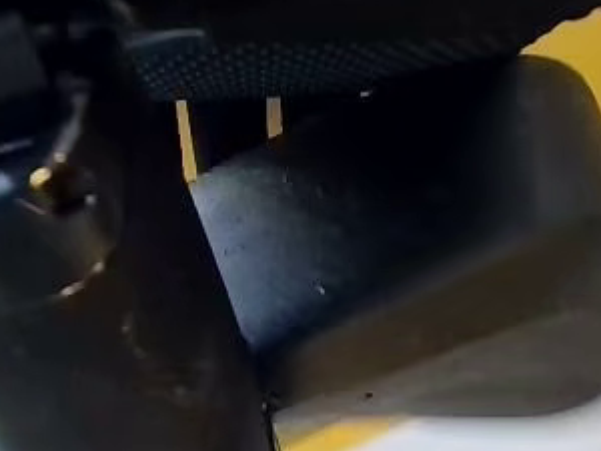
1. Along the viewing direction, how far away is the spot at x=123, y=405? Reply in plain English.
About 63 mm.
2. camera to the spot at x=413, y=345 distance pls
Reply in plain English.
Close to 79 mm.
3. How much distance lies between the spot at x=123, y=405 and the spot at x=403, y=321, point to point? Reply in plain English.
~37 mm
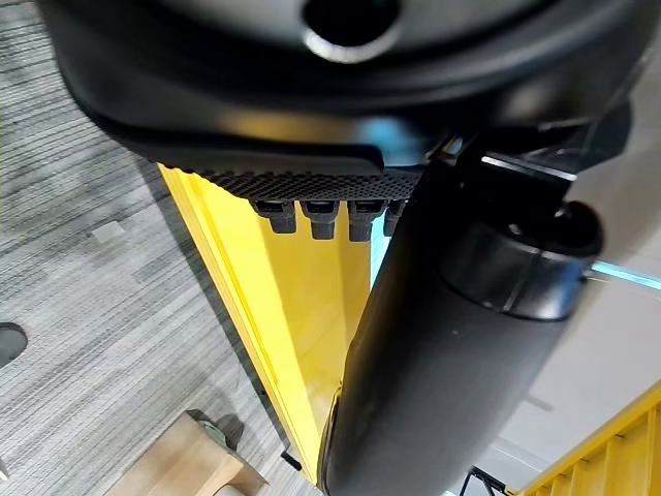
4. Along the viewing direction, how far away is the spot at x=375, y=136? Reply in plain English.
About 52 mm.
5. camera to the spot at x=149, y=404 distance pls
Reply in plain English.
Close to 721 mm.
6. How much distance lies between the spot at x=492, y=115 and the spot at x=276, y=187, point to point? Reply in plain English.
~57 mm
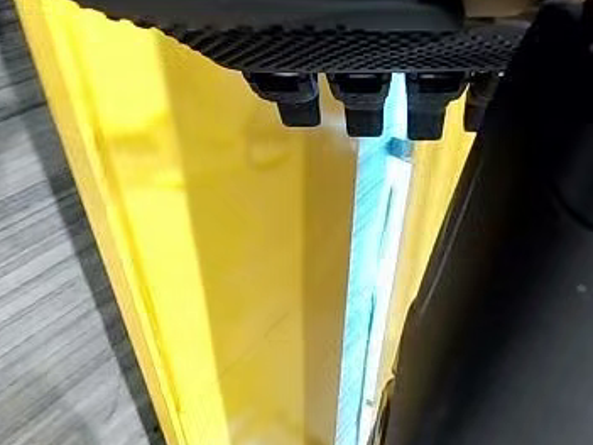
7. Along the viewing direction, how far away is the spot at x=259, y=342? Reply in plain English.
About 994 mm.
8. camera to the spot at x=10, y=102 distance pls
Reply in plain English.
Close to 693 mm.
9. How much distance lies between the spot at x=75, y=31 and the spot at x=470, y=215, point to point? Reply in plain English.
~512 mm
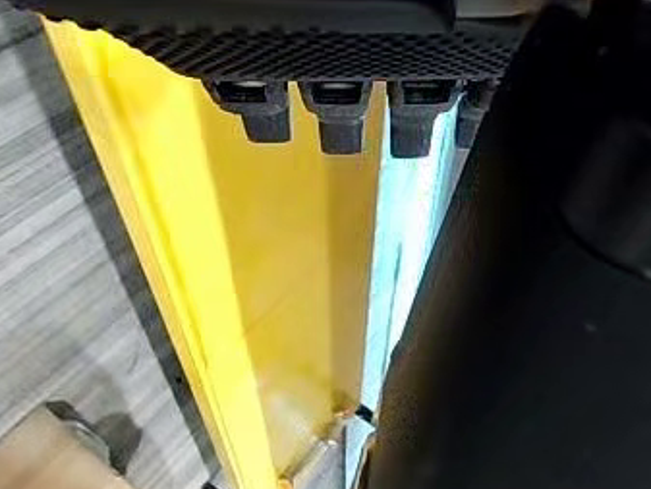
10. Along the viewing direction, how far away is the spot at x=141, y=41? Reply in plain English.
About 79 mm.
11. camera to the spot at x=259, y=300 distance pls
Reply in plain English.
Close to 950 mm.
12. How much distance lies between the spot at x=452, y=430 and the spot at x=80, y=246, point to point? Reply in plain English.
~880 mm
